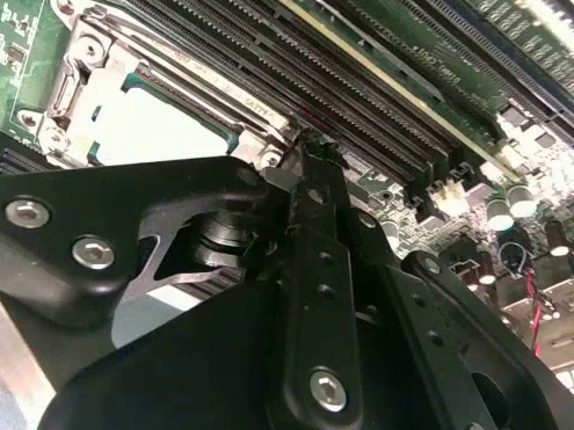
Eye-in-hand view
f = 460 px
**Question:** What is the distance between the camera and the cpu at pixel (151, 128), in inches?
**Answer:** 6.2 inches

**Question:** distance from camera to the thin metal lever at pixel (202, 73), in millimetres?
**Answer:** 145 millimetres

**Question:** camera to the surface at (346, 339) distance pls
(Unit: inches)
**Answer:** 2.9 inches

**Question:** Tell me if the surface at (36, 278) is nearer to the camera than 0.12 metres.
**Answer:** Yes

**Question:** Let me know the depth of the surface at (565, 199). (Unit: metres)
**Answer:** 0.162 metres

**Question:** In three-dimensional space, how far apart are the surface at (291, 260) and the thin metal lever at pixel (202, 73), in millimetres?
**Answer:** 83 millimetres

